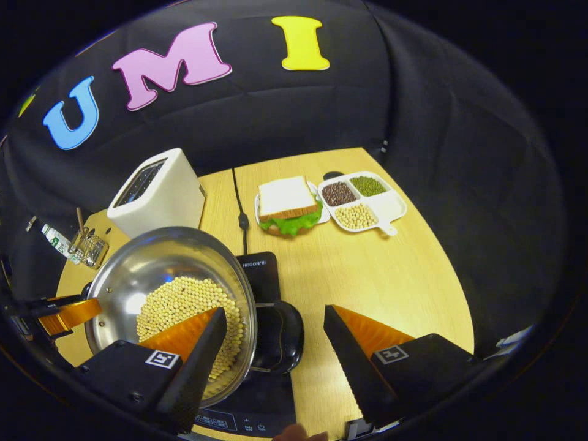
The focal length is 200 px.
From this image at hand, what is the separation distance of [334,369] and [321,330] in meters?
0.068

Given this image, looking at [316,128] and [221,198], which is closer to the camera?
[221,198]

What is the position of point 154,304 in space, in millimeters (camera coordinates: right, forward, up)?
(-205, 218, -144)

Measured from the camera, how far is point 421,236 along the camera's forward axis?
0.995ft

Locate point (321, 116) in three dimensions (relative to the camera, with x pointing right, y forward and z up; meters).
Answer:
(0.110, 0.615, 0.419)

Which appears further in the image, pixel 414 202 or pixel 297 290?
pixel 414 202

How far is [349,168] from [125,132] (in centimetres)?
75.3

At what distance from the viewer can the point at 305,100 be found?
1.825 ft

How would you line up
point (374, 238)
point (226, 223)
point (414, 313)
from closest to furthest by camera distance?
point (414, 313) → point (374, 238) → point (226, 223)

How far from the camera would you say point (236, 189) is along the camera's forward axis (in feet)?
1.530

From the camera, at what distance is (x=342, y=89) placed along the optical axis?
0.536 meters

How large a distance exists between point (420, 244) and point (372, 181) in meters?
0.185

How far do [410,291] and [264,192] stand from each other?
1.080 ft

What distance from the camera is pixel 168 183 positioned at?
0.298 m

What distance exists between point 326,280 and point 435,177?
0.684 m

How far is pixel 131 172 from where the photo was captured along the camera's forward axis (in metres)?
0.562

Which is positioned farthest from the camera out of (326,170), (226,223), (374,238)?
(326,170)

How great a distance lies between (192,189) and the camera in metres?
0.399

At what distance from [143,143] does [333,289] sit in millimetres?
760

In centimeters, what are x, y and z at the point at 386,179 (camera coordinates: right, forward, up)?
(22.2, 42.5, 11.0)

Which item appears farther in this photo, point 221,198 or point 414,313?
point 221,198

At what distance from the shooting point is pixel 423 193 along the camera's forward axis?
0.708 meters

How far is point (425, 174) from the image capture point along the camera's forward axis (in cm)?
65.7
